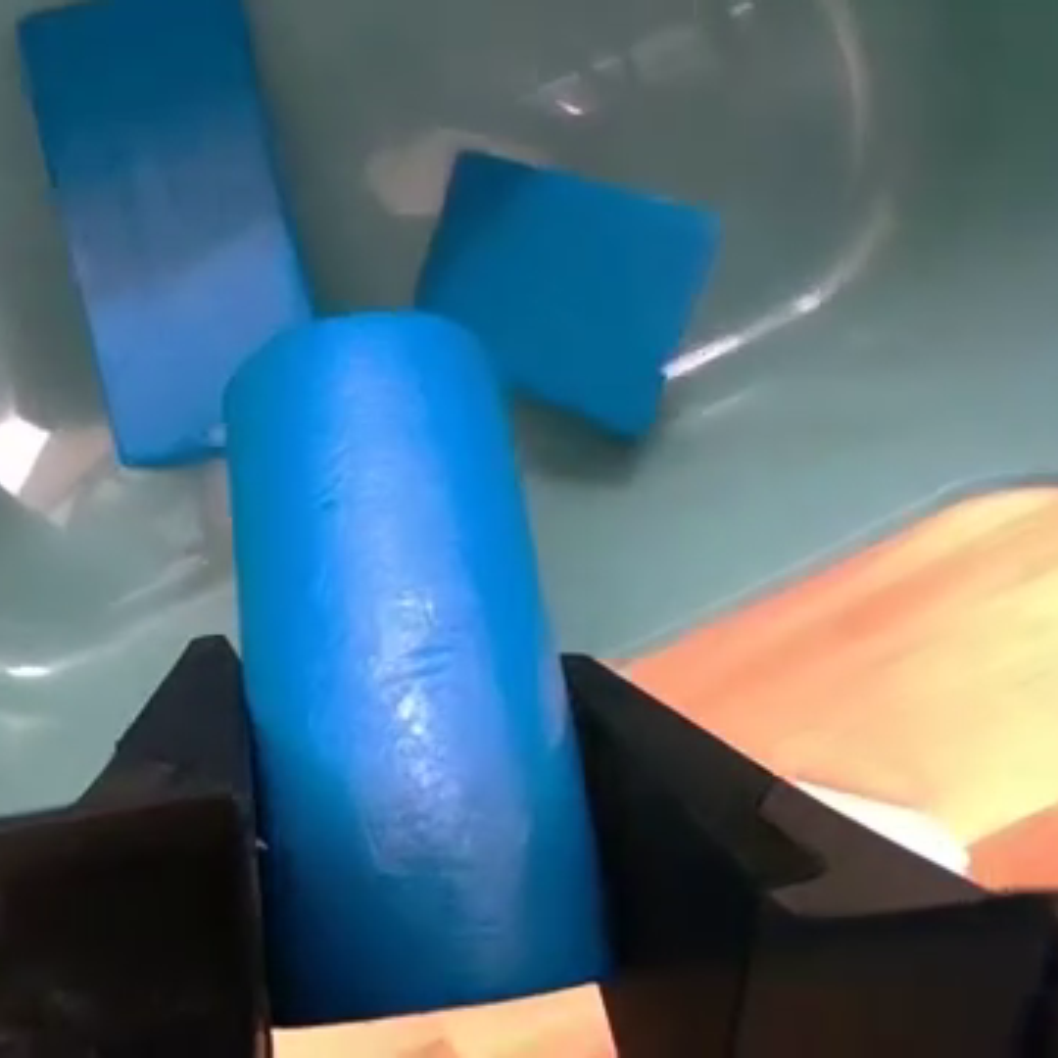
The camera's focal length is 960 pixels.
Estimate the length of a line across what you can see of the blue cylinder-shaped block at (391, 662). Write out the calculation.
True size: about 2.8 cm
Edges: (245, 677), (549, 648)
Size in the image = sqrt((549 - 245)^2 + (677 - 648)^2) = 305 px
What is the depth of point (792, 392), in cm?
14.5
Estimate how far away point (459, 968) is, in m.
0.07
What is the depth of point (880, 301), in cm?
14.4
